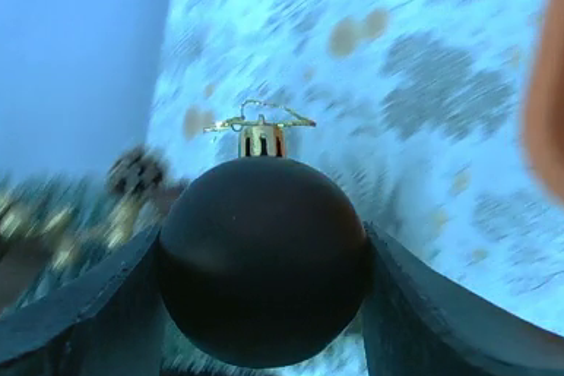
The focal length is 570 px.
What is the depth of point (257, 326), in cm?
11.9
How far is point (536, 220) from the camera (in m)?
0.377
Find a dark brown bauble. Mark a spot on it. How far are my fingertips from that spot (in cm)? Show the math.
Where the fingertips would meet: at (260, 236), depth ~ 14.9 cm
Dark brown bauble: at (263, 243), depth ~ 11.8 cm
Ahead = object depth - fingertip depth = 11.8 - 14.9 = -3.1 cm
Right of the fingertips ~ 0.1 cm
Down from the fingertips ~ -0.2 cm
Total distance = sqrt(ahead**2 + right**2 + down**2) = sqrt((-3.1)**2 + 0.1**2 + (-0.2)**2) = 3.1 cm
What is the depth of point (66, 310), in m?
0.086
